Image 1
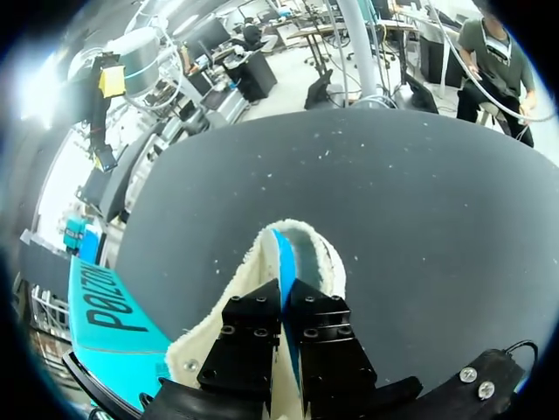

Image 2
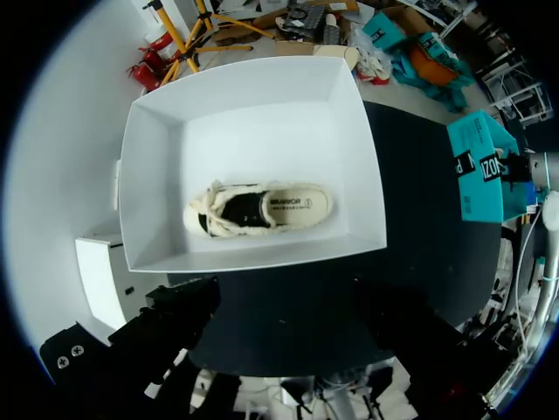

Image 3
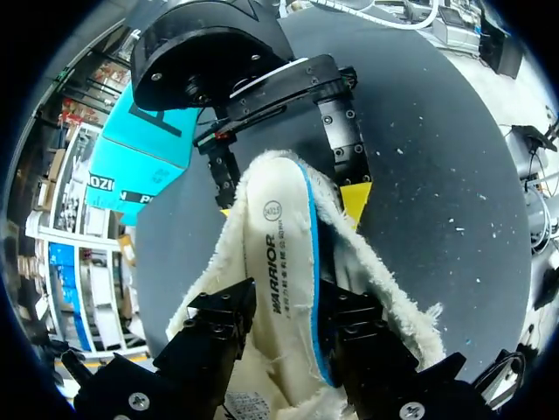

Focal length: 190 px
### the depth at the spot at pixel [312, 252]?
Depth: 9 centimetres.

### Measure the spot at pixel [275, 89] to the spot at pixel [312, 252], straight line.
Estimated: 10 centimetres.

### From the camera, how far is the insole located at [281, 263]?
The depth is 10 centimetres.

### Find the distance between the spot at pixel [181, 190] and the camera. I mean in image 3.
Its depth is about 23 centimetres.

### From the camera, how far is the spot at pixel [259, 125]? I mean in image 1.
Estimated at 30 centimetres.

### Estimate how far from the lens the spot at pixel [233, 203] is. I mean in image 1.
It's 23 centimetres away.

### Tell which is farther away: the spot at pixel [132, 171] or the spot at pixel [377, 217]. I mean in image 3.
The spot at pixel [132, 171] sits farther back.

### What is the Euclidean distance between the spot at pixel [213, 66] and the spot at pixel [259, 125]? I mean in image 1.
Straight line: 212 centimetres.

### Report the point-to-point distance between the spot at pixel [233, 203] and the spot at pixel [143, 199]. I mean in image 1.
It's about 36 centimetres.

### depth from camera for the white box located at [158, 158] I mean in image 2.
About 31 centimetres from the camera.

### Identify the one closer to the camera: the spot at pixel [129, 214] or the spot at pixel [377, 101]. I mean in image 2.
The spot at pixel [129, 214] is in front.

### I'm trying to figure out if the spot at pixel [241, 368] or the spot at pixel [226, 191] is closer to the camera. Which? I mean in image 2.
Going with the spot at pixel [226, 191].

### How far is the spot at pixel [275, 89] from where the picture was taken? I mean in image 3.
It's 9 centimetres away.

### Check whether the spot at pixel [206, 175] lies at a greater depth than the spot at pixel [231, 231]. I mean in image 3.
yep

